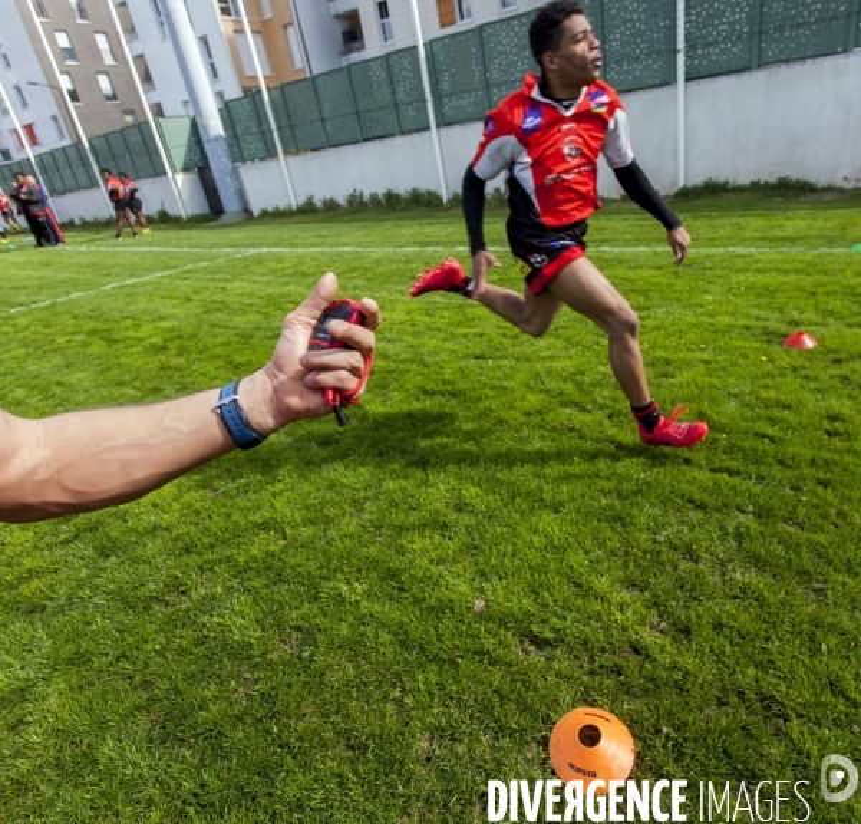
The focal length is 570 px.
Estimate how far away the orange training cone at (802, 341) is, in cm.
446.5
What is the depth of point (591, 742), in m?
1.858
